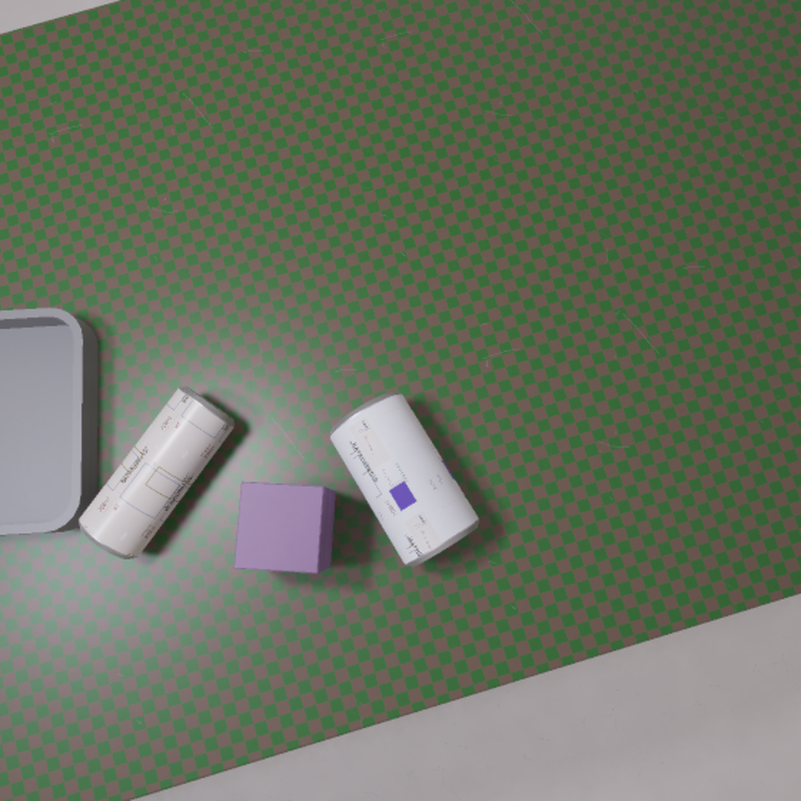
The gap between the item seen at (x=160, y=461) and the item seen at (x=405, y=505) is 0.08 meters.
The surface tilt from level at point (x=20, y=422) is 0°.
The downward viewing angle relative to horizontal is 81°.
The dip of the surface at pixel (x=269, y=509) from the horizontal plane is 0°.
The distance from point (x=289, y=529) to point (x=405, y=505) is 0.08 meters.
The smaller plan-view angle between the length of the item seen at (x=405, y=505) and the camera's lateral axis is 59°.
